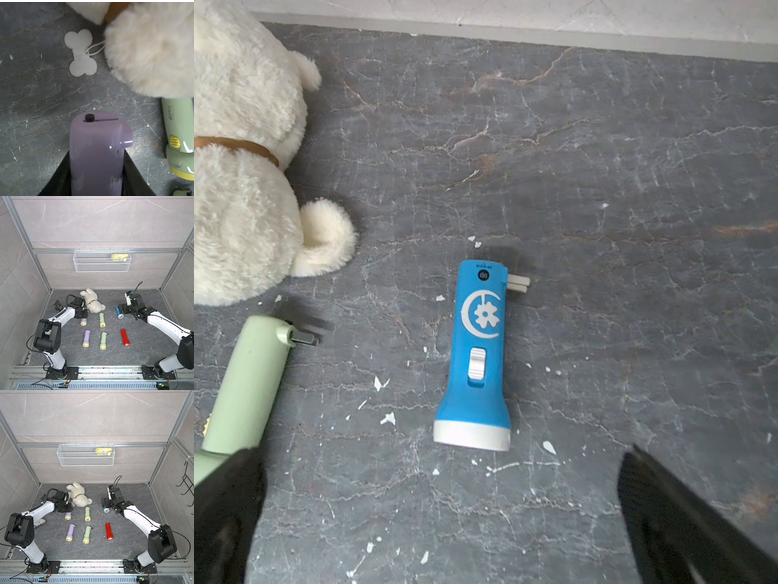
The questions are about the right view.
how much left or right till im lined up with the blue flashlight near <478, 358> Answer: 1.9 centimeters right.
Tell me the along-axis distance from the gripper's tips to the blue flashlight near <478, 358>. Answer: Around 12.0 centimeters.
